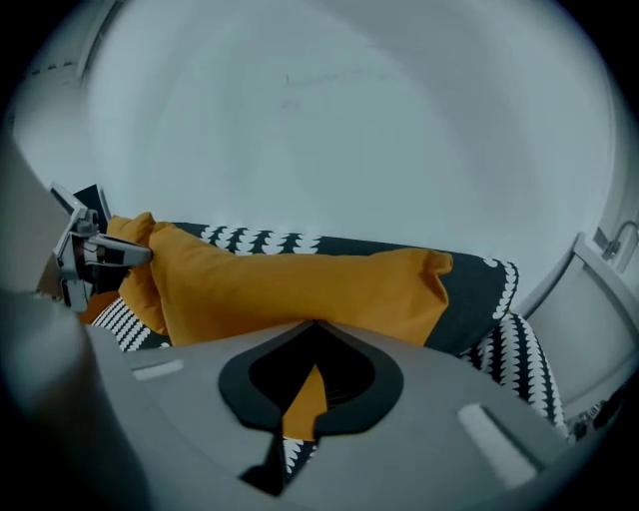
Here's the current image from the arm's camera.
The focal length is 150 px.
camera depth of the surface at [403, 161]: 20.5 cm
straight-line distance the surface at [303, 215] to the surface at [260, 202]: 9.9 cm
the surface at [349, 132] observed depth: 20.2 cm
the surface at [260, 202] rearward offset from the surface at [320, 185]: 4.2 cm
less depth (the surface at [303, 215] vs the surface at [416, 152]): The surface at [416, 152]
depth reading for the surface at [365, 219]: 27.2 cm
